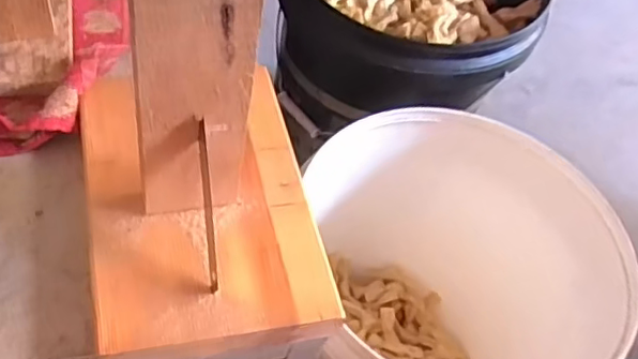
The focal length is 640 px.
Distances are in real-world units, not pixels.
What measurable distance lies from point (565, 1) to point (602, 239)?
82.2cm

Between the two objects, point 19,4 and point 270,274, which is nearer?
point 270,274

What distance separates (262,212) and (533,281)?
1.301 feet

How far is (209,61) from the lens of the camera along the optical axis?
0.30 meters

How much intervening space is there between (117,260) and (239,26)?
0.16 metres

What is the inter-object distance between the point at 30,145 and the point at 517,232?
1.652 ft

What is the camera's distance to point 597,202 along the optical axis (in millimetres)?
639

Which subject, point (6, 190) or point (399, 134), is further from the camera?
point (399, 134)

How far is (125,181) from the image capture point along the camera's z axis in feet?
1.30

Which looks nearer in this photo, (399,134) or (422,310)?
(399,134)

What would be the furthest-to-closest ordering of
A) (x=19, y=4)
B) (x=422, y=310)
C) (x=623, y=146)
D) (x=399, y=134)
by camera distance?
(x=623, y=146) → (x=422, y=310) → (x=399, y=134) → (x=19, y=4)

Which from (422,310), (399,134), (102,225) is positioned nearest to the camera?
(102,225)

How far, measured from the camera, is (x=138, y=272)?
359mm

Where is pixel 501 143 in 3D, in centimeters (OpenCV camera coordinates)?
(17.7, -3.6, 68.7)

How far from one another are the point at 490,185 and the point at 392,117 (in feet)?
0.46

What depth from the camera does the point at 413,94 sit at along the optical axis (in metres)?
0.79

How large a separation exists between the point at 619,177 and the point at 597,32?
274 millimetres

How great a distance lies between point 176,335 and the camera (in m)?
0.34

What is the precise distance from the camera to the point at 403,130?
26.54 inches

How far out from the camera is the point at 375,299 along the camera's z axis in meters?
0.86

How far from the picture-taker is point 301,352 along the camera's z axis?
1.446 feet

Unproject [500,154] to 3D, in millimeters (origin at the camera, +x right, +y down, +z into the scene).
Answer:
(178, -24, 694)

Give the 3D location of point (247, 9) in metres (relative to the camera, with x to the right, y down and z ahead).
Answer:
(-0.032, -0.074, 0.280)
